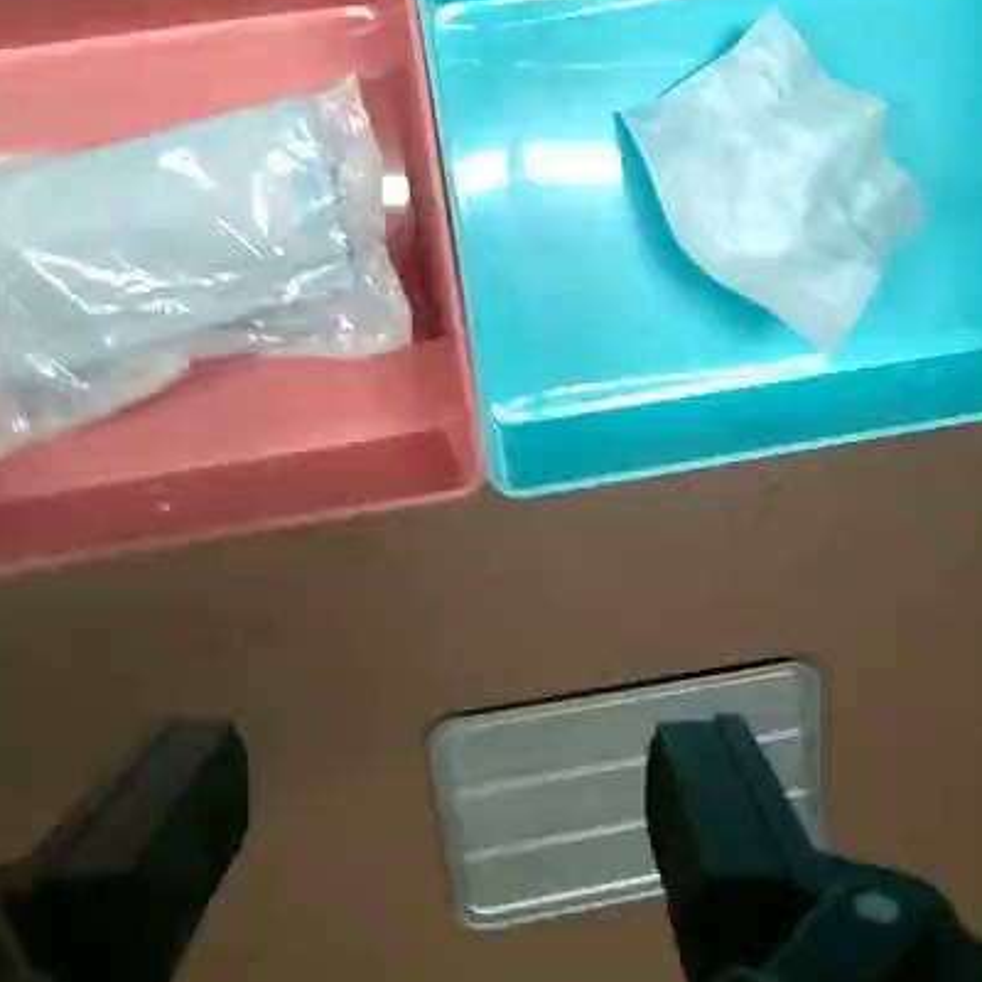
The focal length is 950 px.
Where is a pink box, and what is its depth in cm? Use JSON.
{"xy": [87, 52], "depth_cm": 45.7}
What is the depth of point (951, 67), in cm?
50.5
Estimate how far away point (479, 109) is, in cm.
48.4
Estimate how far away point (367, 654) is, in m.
0.54
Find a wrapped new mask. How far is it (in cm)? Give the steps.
Position in the image: (148, 261)
Endpoints: (123, 141), (174, 382)
Size in pixels = sqrt((174 - 123)^2 + (382 - 141)^2) = 246 px
Physical size ≈ 11.4 cm
Depth = focal length * physical size / size in pixels = 950 * 11.4 / 246 = 44.0 cm
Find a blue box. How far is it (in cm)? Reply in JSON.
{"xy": [799, 421], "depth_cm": 47.2}
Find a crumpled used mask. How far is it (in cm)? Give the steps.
Position in the image: (774, 187)
Endpoints: (675, 83), (885, 268)
Size in pixels = sqrt((885 - 675)^2 + (268 - 83)^2) = 280 px
Physical size ≈ 14.0 cm
Depth = focal length * physical size / size in pixels = 950 * 14.0 / 280 = 47.5 cm
